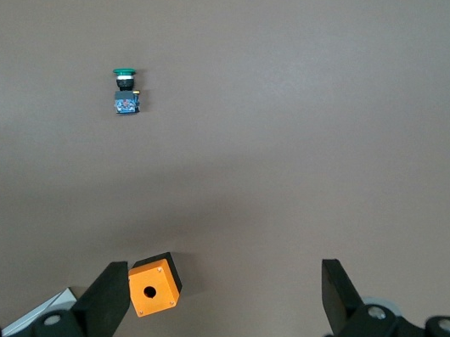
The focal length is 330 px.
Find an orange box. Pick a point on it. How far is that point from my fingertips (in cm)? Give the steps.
Where the fingertips would meet: at (225, 266), depth ≈ 16.4 cm
Orange box: at (154, 285), depth ≈ 57.2 cm
Ahead = object depth − fingertip depth = 57.2 − 16.4 = 40.8 cm
Right of the fingertips ≈ -15.3 cm
Down from the fingertips ≈ 18.4 cm
Distance = √(ahead² + right² + down²) = √(40.8² + (-15.3)² + 18.4²) = 47.3 cm
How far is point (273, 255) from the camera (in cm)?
63.3
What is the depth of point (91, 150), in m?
0.608
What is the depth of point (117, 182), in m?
0.615
